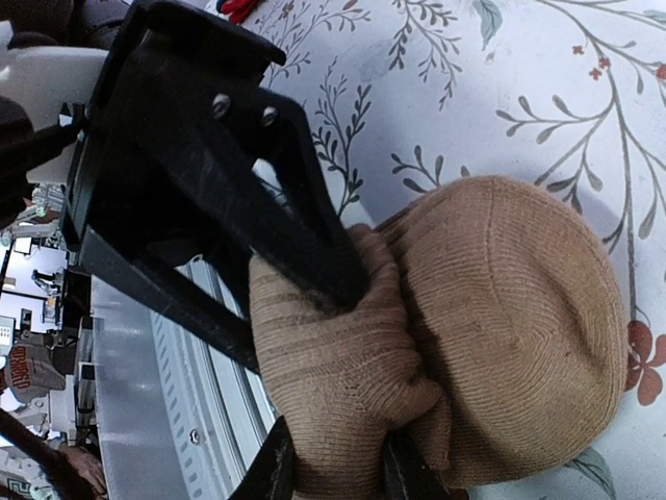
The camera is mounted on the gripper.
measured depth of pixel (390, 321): 8 centimetres
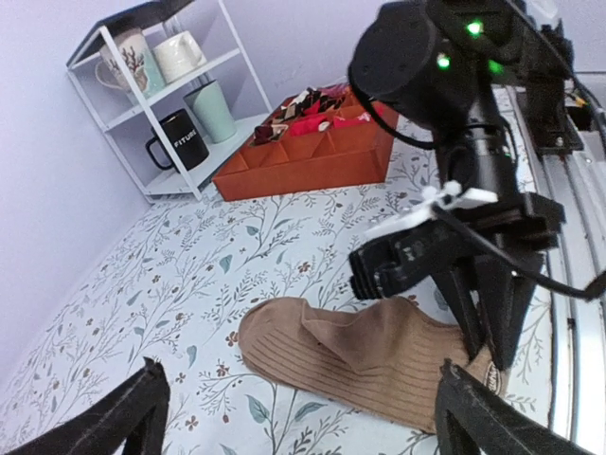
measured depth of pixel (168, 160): 64 centimetres
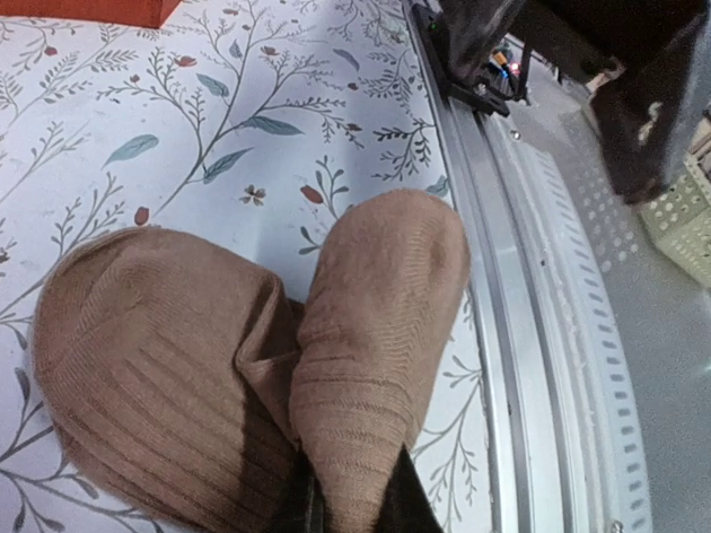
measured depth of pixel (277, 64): 20 centimetres
